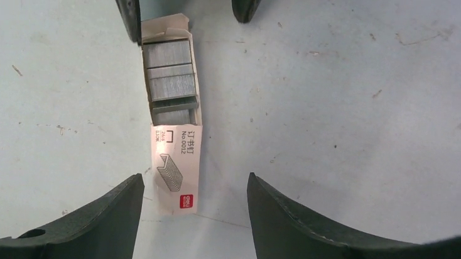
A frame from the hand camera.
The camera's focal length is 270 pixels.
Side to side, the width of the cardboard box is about 1 inch.
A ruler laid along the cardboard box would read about 4 inches.
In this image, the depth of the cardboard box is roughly 6 inches.
